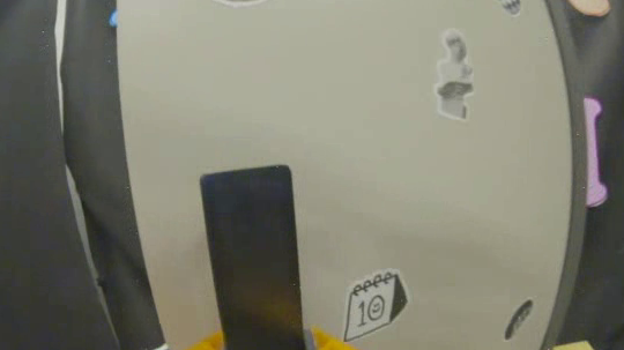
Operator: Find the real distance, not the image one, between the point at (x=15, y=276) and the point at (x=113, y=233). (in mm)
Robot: I get 333 mm.
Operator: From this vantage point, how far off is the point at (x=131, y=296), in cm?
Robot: It's about 96.0 cm away.
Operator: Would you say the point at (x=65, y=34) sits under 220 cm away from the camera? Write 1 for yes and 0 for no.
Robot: 1
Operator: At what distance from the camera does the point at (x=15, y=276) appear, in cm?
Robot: I'd estimate 71.8 cm.
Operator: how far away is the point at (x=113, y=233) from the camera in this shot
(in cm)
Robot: Estimated at 94.2 cm.
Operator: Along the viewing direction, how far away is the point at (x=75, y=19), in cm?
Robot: Somewhere near 92.1 cm.
